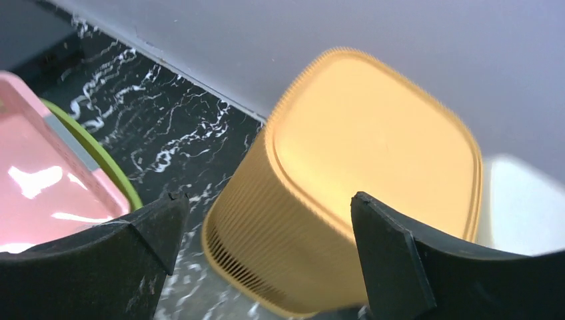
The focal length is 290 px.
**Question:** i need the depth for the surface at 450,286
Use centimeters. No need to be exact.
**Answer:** Estimated at 6 centimeters.

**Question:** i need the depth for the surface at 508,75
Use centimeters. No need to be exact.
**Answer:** Estimated at 38 centimeters.

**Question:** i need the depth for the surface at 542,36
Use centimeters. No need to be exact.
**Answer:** Estimated at 33 centimeters.

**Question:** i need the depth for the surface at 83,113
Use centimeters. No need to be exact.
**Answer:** Estimated at 49 centimeters.

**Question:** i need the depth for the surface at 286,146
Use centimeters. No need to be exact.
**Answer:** Estimated at 22 centimeters.

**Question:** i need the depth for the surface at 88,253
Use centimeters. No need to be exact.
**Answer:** Estimated at 7 centimeters.

